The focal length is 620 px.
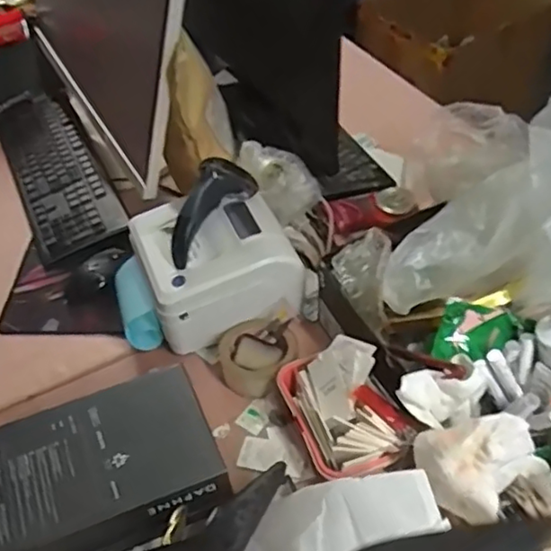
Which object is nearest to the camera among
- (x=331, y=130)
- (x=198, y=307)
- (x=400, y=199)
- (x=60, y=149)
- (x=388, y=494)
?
(x=388, y=494)

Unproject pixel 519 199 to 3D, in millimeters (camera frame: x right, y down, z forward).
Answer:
(238, -72, 625)

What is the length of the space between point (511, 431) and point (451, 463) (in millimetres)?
63

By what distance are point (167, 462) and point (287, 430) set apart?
17.5 cm

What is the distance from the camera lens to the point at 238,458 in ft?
2.329

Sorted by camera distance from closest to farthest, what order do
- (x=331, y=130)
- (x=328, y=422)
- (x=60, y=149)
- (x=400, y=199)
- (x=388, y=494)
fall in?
1. (x=388, y=494)
2. (x=328, y=422)
3. (x=400, y=199)
4. (x=331, y=130)
5. (x=60, y=149)

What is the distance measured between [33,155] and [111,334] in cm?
43.8

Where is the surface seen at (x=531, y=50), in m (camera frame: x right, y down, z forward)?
(0.781, -0.675, 2.007)

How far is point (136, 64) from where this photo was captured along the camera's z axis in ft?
3.549

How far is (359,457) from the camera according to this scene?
2.044 ft

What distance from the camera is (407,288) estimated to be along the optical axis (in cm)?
69.5

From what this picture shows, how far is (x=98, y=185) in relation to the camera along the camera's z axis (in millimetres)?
1021

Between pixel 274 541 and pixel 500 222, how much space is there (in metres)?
0.395

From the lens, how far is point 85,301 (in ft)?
2.924

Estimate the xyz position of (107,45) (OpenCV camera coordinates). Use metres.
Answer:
(-0.290, -0.390, 1.112)

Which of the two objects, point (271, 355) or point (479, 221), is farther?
point (271, 355)

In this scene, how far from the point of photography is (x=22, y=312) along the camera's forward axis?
2.981 ft

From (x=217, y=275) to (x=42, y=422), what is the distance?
262 millimetres

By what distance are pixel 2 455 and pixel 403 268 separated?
1.569ft

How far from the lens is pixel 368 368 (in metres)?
0.667

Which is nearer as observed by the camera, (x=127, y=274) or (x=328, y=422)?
(x=328, y=422)

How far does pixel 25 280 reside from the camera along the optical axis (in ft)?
3.100

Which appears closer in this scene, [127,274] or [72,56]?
[127,274]
